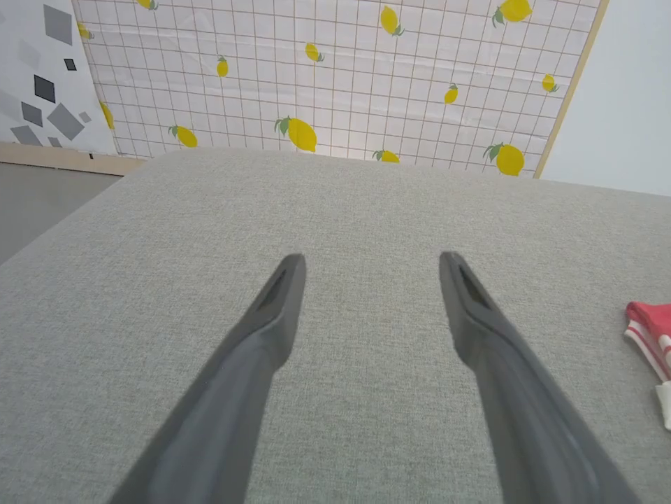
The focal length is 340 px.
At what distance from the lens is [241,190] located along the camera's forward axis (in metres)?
0.368

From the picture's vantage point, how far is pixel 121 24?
83.6cm

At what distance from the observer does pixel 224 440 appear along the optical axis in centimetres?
6.1

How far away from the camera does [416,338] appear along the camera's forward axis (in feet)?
0.728

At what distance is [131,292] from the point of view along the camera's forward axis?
0.254 m

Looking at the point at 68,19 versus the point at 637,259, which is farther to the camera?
the point at 68,19

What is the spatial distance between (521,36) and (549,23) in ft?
0.213

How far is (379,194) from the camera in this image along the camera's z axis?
1.202ft

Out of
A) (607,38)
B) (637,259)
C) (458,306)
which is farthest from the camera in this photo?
(607,38)

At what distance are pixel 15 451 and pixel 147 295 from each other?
0.107 meters

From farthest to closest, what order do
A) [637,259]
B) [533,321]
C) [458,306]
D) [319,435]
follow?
[637,259]
[533,321]
[319,435]
[458,306]

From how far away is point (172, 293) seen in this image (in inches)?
9.90

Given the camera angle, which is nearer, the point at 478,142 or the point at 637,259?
the point at 637,259

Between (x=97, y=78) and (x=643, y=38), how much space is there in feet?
4.766

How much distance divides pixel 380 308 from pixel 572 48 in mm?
898

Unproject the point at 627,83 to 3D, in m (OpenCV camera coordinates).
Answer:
(0.805, -0.465, 0.844)

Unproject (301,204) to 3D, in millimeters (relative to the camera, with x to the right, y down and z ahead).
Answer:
(-33, -49, 344)

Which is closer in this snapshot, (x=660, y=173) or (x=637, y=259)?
(x=637, y=259)

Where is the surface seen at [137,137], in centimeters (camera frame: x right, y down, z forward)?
(-58.7, -34.1, 103.0)

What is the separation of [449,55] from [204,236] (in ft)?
2.541

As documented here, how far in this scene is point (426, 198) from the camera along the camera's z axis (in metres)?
0.363

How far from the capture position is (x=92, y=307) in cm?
24.4

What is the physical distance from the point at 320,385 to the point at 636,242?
34.3 centimetres
